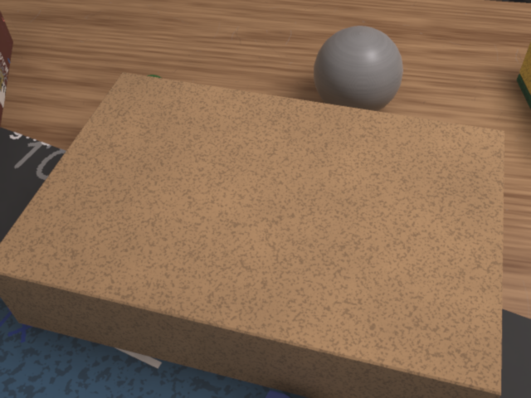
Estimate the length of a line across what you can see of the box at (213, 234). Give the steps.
True size: about 21.8 cm
Edge pixels: (27, 205), (502, 279)
Size in the image = sqrt((502 - 27)^2 + (279 - 205)^2) = 481 px
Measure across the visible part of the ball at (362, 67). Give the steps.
True size: about 5.4 cm
Edge pixels: (315, 60), (401, 73)
Size in the image = sqrt((401 - 315)^2 + (73 - 60)^2) = 87 px
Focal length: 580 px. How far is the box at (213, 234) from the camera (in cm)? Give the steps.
Depth = focal length * true size / size in the image = 580 * 21.8 / 481 = 26.3 cm
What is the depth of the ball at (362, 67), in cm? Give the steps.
Depth = focal length * true size / size in the image = 580 * 5.4 / 87 = 36.0 cm
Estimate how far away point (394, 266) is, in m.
0.247
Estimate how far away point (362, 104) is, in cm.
35.4
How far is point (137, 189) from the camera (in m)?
0.281
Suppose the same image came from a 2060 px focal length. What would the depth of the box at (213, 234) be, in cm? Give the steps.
Depth = focal length * true size / size in the image = 2060 * 21.8 / 481 = 93.4 cm
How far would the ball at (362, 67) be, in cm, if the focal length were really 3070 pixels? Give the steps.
Depth = focal length * true size / size in the image = 3070 * 5.4 / 87 = 190.6 cm
